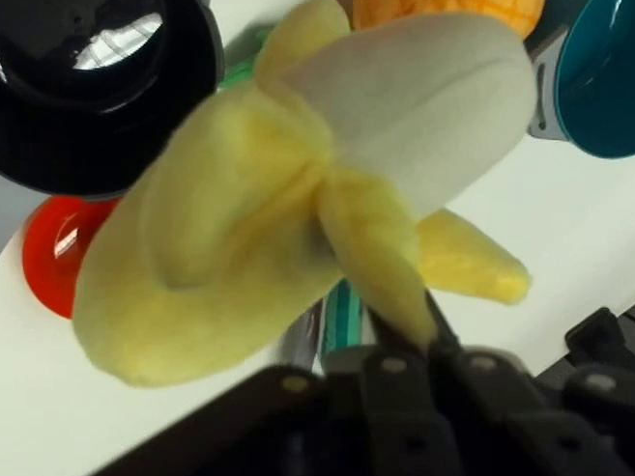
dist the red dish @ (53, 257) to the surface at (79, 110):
89 mm
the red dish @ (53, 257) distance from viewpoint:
394 mm
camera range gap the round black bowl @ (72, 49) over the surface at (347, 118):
190 mm
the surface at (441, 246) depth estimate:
177 mm
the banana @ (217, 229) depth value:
149 mm
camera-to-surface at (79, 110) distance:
359 mm
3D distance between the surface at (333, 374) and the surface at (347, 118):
58 mm
